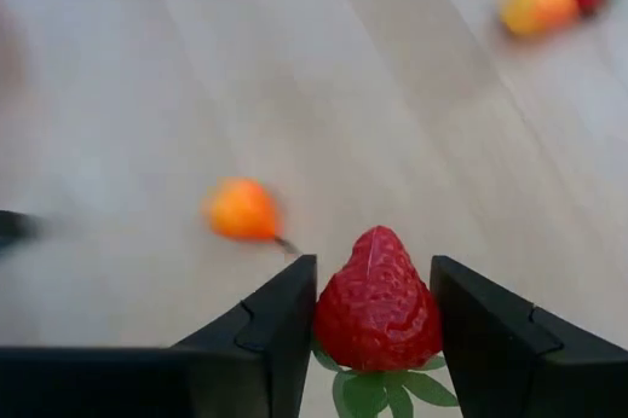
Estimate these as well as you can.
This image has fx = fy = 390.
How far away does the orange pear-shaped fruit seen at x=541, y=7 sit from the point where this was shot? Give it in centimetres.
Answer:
17.8cm
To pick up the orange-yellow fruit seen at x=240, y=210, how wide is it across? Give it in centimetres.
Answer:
3.4cm
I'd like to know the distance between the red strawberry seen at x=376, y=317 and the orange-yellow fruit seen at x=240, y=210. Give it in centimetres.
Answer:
10.8cm
